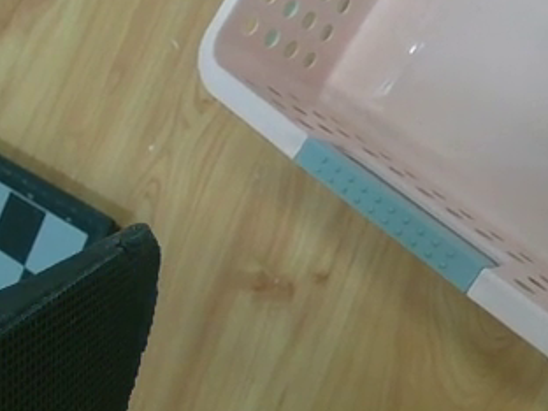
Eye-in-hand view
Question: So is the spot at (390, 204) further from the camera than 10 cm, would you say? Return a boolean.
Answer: true

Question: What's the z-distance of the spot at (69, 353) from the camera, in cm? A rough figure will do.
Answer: 12 cm

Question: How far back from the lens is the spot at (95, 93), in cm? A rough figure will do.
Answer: 50 cm

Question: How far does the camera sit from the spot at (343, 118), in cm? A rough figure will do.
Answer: 36 cm

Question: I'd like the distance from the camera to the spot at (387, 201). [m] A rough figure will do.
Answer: 0.26 m

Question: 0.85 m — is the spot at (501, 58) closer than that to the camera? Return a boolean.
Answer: true

